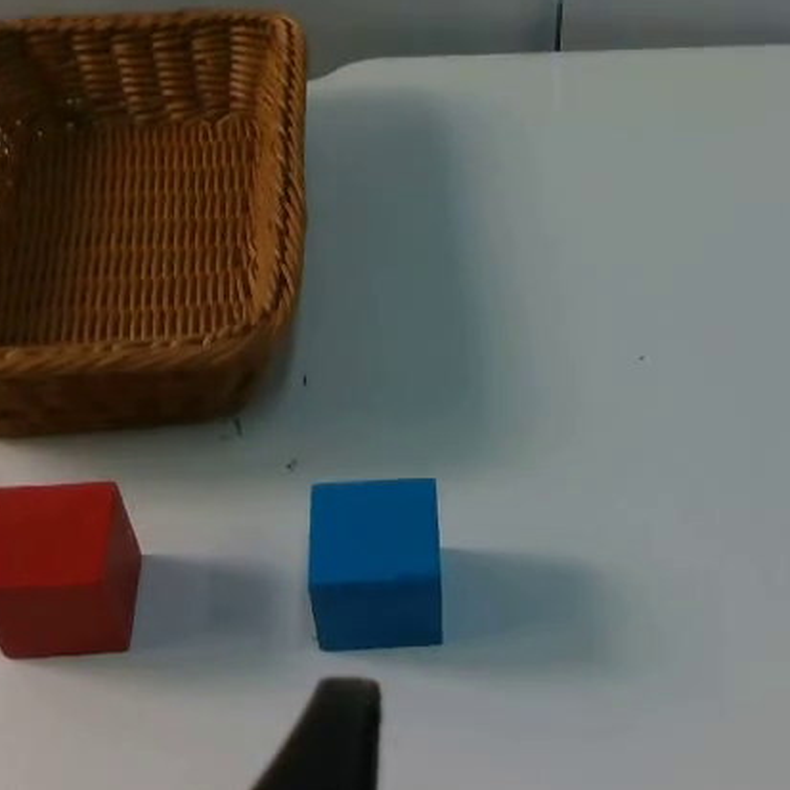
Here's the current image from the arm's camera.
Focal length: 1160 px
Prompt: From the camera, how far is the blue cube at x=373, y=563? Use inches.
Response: I'd estimate 17.2 inches.

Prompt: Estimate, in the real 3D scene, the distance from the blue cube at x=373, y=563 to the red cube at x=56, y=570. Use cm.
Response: 11.8 centimetres

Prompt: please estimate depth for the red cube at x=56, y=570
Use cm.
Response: Looks like 43.7 centimetres.

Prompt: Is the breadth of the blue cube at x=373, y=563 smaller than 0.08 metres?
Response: Yes.

